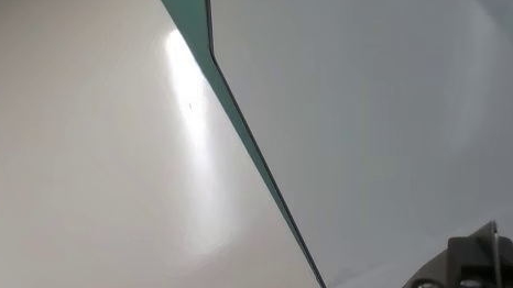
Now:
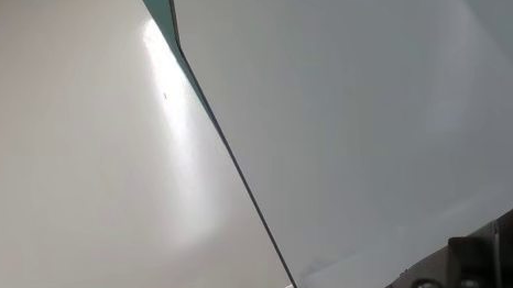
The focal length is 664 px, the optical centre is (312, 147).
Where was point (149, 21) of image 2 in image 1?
[173, 31]
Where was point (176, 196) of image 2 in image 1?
[201, 205]
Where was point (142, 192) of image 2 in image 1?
[167, 201]
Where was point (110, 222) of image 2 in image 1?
[136, 230]
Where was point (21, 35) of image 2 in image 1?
[47, 45]
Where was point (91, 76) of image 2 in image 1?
[117, 85]
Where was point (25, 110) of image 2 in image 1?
[51, 119]
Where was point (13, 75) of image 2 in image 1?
[39, 84]
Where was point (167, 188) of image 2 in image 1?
[192, 197]
